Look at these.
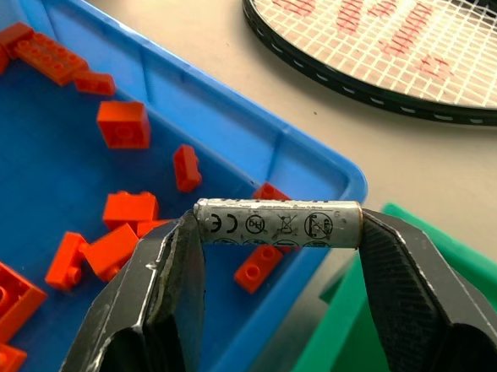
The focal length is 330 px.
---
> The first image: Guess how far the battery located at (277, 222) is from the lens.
9.6cm
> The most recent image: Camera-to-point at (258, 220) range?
9.6cm
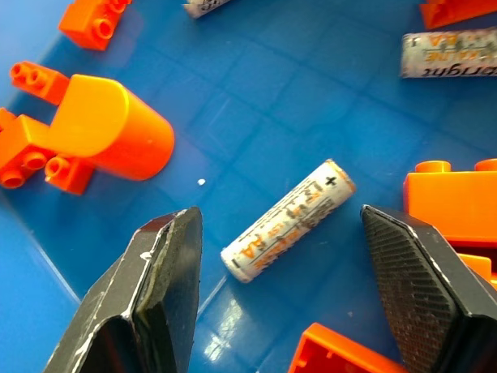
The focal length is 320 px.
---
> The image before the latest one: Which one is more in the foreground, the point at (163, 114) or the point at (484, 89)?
the point at (163, 114)
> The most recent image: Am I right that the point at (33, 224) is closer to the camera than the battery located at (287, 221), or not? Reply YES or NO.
NO
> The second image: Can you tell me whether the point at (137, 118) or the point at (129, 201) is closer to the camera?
the point at (137, 118)
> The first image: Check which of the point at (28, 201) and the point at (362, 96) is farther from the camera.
the point at (362, 96)
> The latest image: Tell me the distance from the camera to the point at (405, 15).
11.4cm
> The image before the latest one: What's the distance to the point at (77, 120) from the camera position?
25.0cm
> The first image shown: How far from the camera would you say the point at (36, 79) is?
26.8cm
